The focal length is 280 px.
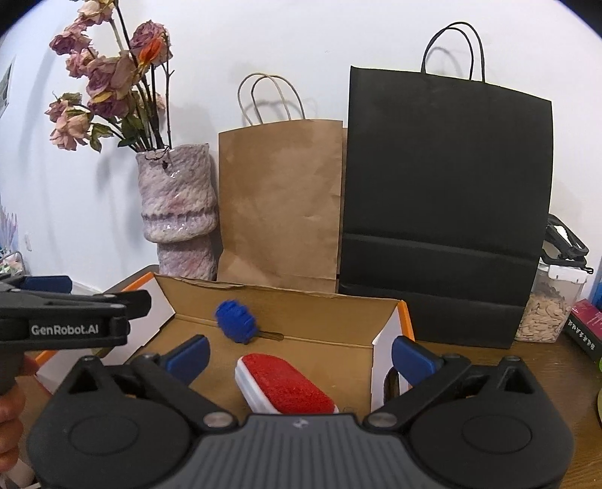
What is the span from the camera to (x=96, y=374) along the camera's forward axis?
64 mm

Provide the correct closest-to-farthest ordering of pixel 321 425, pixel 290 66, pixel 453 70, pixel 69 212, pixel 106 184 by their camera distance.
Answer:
1. pixel 321 425
2. pixel 453 70
3. pixel 290 66
4. pixel 106 184
5. pixel 69 212

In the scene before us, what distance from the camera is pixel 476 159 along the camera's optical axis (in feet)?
0.80

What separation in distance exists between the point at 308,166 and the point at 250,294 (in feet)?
0.59

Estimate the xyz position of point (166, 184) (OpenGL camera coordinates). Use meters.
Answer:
(-0.200, 0.128, -0.363)

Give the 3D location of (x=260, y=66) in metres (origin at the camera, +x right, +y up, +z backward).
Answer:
(-0.069, 0.335, -0.364)

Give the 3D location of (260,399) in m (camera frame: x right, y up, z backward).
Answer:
(-0.030, -0.093, -0.188)

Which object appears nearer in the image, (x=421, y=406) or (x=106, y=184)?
(x=421, y=406)

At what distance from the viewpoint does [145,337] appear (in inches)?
12.30

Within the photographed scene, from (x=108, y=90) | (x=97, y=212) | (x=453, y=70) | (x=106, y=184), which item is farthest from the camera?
(x=97, y=212)

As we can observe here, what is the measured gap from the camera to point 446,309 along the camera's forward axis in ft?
1.02

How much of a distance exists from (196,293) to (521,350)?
455 mm

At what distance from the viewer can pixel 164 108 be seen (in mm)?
419

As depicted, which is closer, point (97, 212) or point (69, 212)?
point (97, 212)

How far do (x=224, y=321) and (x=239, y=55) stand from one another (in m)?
0.43

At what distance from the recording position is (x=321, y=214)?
1.191ft

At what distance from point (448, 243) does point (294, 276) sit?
210mm

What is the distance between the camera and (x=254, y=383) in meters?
0.21

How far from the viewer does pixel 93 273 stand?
28.99 inches

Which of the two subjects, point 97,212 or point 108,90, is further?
point 97,212

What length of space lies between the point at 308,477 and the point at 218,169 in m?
0.46

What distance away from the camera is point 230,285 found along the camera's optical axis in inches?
13.04

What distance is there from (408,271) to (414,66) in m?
0.30
